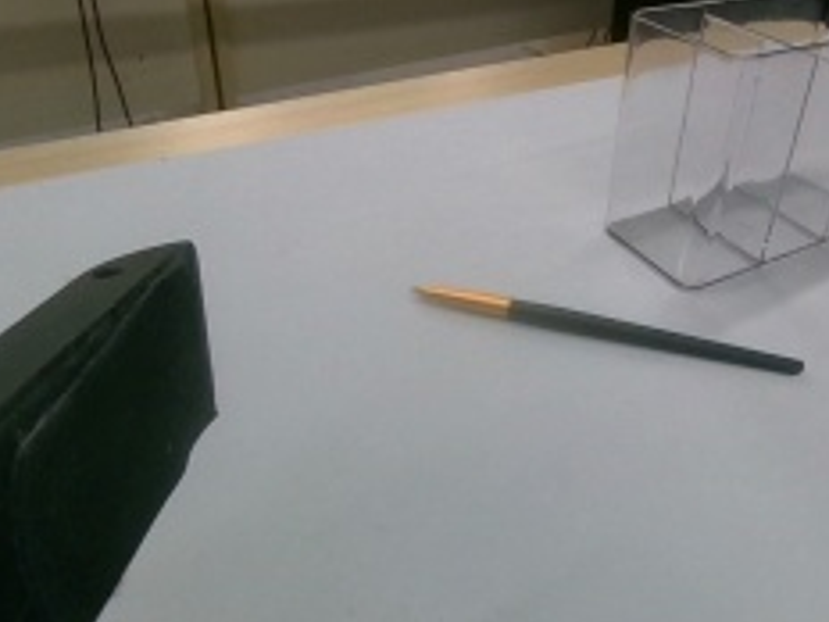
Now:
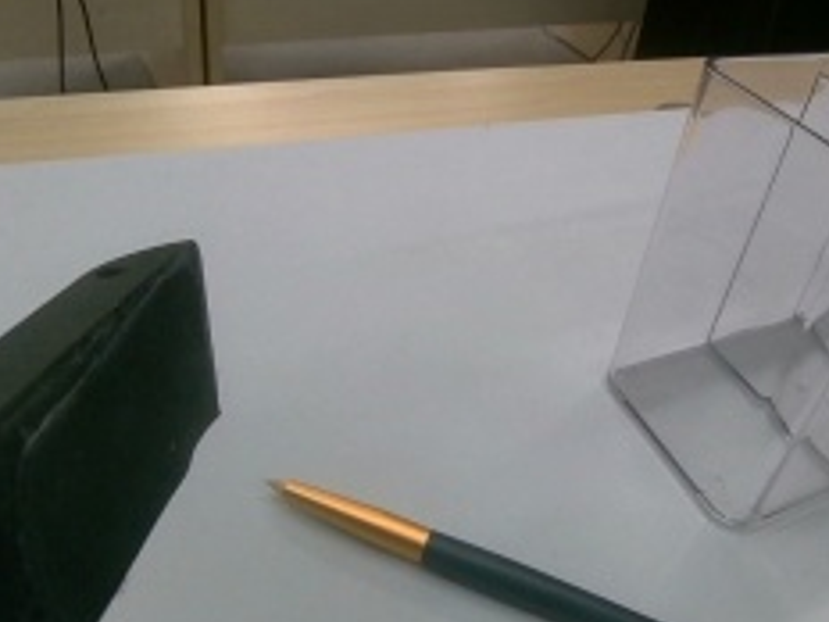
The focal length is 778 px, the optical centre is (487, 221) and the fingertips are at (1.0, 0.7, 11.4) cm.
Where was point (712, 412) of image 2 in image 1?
[676, 238]
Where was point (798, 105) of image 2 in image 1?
[697, 34]
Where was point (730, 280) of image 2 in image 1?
[674, 168]
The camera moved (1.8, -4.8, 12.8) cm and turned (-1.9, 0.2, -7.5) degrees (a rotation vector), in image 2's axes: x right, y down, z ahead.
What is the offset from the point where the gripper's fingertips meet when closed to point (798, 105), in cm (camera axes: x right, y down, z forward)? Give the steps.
Same point in image 1: (697, 34)
Lens distortion: small
Corrected for the turn = (697, 34) rotated by (1.9, -0.2, 7.5) degrees = (720, 36)
Parallax in x = 720 − 798 = -78 px
Pixels from centre = 720 − 487 = 233 px
Depth = (focal length × move right − pixels from centre × move ahead) / parallax = (778 × 1.8 − 233 × 12.8) / (-78) = (1400.4 − 2982.4) / (-78) = -1582 / (-78) = 20.3 cm
Right of the camera = (x − centre x) × depth / focal length = (798 − 487) × 20.3 / 778 = 8.1 cm
Down from the camera = (y − centre y) × depth / focal length = (105 − 221) × 20.3 / 778 = -3.0 cm
From the fingertips = (right, down, depth) − fingertips = (8.1, -3.0, 20.3) − (1.0, 0.7, 11.4) = (7.1, -3.7, 8.9) cm
Would the fingertips close on that exact spot? no
